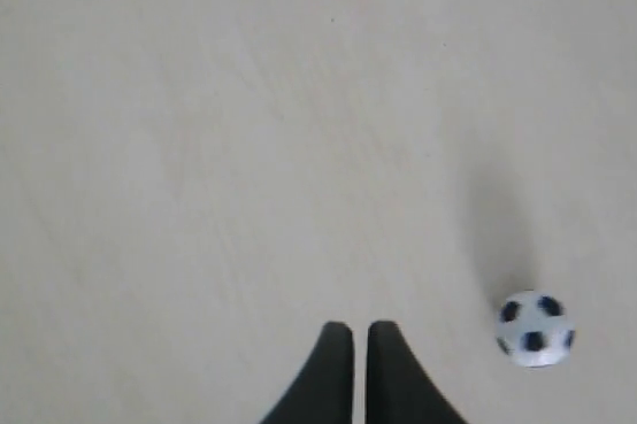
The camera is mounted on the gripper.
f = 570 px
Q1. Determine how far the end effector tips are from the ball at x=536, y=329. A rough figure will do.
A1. 17 cm.

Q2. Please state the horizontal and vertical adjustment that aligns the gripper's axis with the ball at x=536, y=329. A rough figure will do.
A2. Right 8 cm, then down 7 cm.

